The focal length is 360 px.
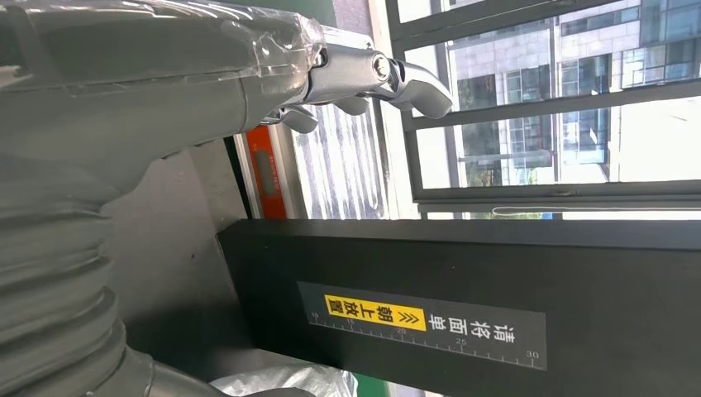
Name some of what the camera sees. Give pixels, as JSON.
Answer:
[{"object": "column", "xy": [495, 281]}]

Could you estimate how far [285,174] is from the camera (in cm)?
41.0
